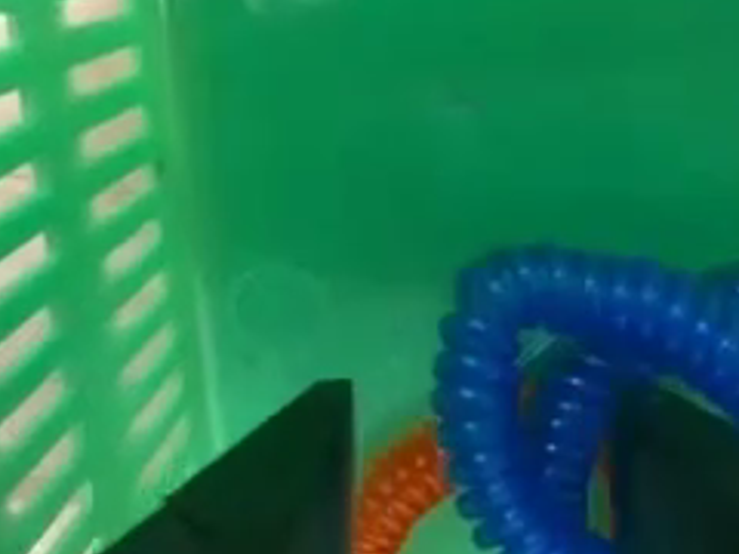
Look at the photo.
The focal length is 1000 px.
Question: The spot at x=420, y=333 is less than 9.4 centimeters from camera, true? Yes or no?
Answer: No.

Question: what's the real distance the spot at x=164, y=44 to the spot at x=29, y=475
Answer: Approximately 5.3 centimeters.

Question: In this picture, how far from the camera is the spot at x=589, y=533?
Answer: Approximately 11.1 centimeters.

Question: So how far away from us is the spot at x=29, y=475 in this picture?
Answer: Approximately 9.7 centimeters.

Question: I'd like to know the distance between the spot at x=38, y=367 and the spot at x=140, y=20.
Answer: Approximately 4.2 centimeters.

